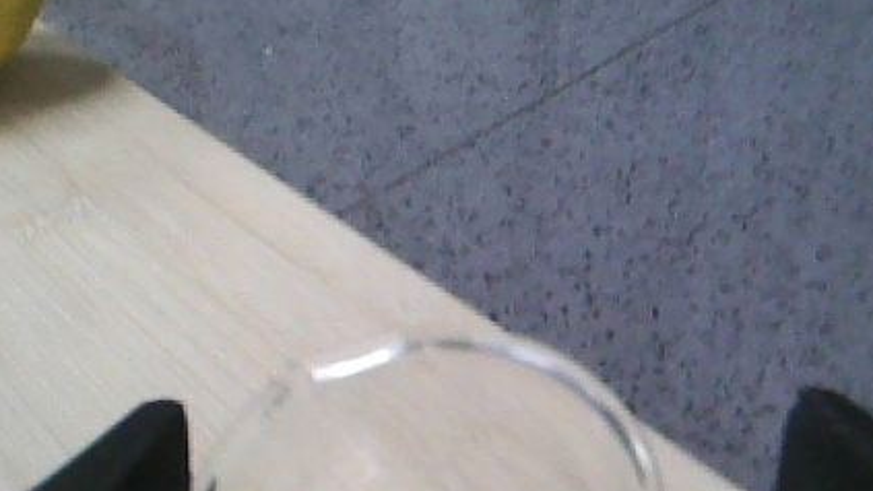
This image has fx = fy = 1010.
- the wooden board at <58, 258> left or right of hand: Left.
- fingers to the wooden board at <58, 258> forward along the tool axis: 11 centimetres.
